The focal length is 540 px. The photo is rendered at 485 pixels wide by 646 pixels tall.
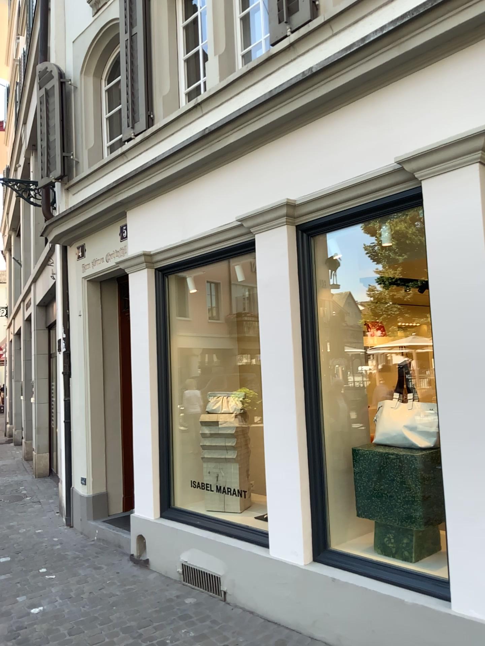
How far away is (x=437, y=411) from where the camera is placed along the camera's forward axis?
2957 millimetres

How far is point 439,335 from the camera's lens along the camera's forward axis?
2.75 metres

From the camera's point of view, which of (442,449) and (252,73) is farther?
(252,73)

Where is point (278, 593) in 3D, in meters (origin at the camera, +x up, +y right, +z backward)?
(-1.75, 0.22, -3.47)

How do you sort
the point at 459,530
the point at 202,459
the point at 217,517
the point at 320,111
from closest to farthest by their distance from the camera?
the point at 459,530 < the point at 320,111 < the point at 217,517 < the point at 202,459

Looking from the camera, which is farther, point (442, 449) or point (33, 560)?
point (33, 560)

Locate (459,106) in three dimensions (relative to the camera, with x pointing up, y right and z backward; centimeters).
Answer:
(107, 108, -268)

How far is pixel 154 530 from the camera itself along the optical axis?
4.53m

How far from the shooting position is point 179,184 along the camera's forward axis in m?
4.47

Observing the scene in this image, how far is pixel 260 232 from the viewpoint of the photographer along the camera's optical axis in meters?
3.74

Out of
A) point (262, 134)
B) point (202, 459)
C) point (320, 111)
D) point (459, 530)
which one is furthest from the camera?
point (202, 459)

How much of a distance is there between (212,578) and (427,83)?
3556 millimetres

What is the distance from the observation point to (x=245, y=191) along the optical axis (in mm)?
3863

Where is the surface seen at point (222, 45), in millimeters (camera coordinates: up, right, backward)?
(2252, -173, -4391)

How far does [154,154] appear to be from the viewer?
14.5 ft

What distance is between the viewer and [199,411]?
189 inches

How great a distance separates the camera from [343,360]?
3.68 metres

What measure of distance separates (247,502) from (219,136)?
9.34 ft

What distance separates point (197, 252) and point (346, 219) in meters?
1.43

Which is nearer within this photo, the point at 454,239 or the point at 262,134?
the point at 454,239

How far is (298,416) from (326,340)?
58cm

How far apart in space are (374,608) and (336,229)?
87.8 inches

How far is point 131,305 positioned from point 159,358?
587mm
